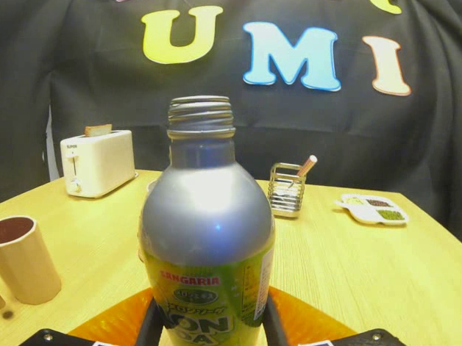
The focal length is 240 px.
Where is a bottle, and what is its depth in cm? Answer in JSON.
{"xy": [208, 222], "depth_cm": 8.5}
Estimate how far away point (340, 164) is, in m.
0.716
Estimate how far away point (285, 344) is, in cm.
8.0
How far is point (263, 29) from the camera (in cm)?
63.1
